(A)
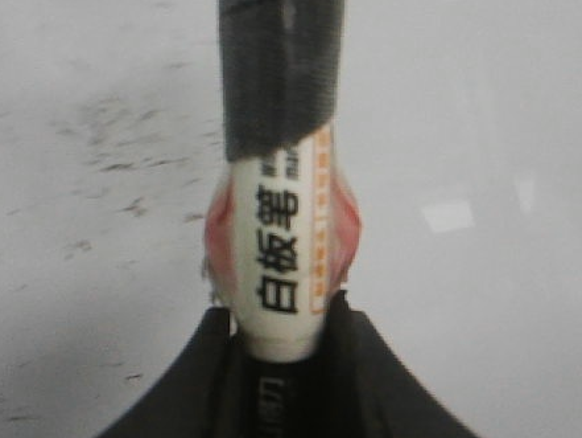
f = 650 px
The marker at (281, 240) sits ten centimetres from the camera.
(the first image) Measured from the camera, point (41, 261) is twenty-two centimetres away.
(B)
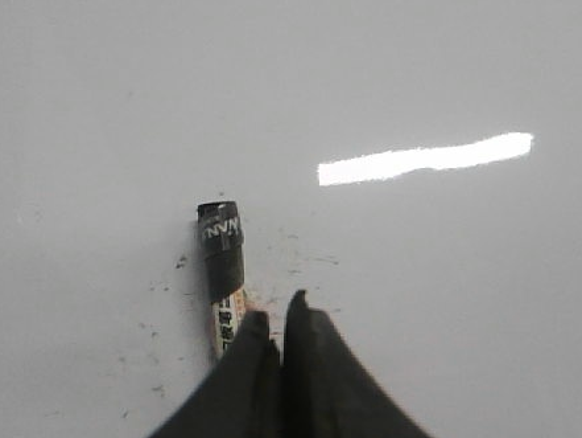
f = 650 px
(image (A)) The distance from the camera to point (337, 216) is eleven centimetres.
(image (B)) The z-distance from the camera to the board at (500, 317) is thirty-four centimetres.
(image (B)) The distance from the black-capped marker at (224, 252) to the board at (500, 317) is fifteen centimetres.
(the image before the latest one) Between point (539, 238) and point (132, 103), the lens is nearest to point (132, 103).
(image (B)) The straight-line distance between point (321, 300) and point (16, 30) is twenty-one centimetres.
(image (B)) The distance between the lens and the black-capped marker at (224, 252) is thirty-one centimetres.
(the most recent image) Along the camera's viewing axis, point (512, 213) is thirty-four centimetres out.
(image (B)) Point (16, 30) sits thirty-three centimetres from the camera.
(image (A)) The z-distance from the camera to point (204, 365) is ten centimetres.
